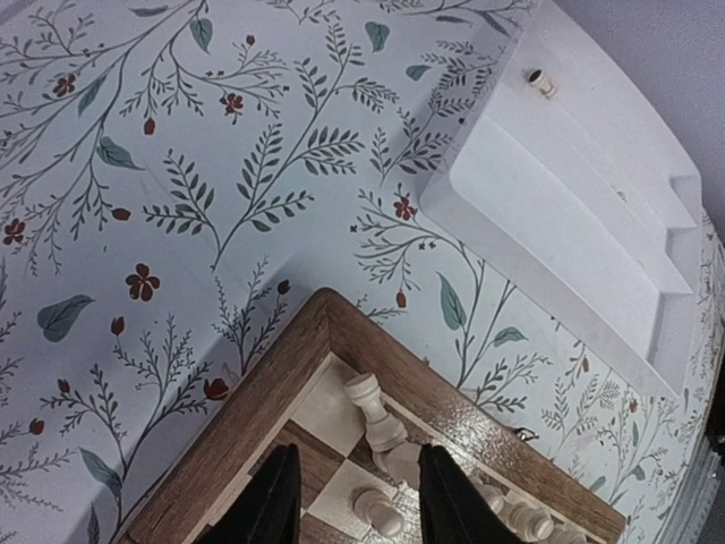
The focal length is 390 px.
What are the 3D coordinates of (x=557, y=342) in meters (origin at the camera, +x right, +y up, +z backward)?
(0.132, -0.051, -0.231)

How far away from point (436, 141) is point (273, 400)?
17.7cm

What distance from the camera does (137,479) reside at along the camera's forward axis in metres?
0.141

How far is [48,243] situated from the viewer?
148 millimetres

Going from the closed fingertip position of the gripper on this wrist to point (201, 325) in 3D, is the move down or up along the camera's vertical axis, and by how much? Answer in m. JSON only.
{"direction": "up", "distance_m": 0.025}

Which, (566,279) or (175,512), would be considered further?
(566,279)

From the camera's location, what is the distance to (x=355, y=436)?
15.5 cm

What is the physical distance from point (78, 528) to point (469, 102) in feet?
1.141

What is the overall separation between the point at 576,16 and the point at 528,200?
0.333m

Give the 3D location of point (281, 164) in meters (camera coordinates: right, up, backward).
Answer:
(-0.041, 0.053, -0.195)

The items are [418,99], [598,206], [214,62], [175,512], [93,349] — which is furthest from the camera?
[598,206]

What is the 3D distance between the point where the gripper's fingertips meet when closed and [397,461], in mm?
53

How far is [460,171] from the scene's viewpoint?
0.747 ft

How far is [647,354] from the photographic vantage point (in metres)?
0.262

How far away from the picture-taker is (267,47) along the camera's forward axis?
0.681 feet

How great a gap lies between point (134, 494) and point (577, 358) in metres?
0.278

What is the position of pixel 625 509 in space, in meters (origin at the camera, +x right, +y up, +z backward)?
(0.227, -0.206, -0.229)

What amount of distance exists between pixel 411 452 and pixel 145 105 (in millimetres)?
215

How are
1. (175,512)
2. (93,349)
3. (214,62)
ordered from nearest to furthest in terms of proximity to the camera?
1. (175,512)
2. (93,349)
3. (214,62)

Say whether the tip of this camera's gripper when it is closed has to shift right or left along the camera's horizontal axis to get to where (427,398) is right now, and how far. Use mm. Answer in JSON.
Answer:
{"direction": "right", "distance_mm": 31}

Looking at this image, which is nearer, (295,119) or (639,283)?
(295,119)

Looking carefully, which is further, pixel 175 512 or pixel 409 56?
pixel 409 56

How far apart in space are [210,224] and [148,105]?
0.080 meters

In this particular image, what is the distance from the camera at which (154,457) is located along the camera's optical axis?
0.482 feet

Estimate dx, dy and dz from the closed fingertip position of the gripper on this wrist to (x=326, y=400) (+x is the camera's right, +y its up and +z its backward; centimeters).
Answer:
(-1.4, -0.4, -6.1)

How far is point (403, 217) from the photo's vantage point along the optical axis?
21.2 centimetres

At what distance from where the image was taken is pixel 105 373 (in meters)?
0.148
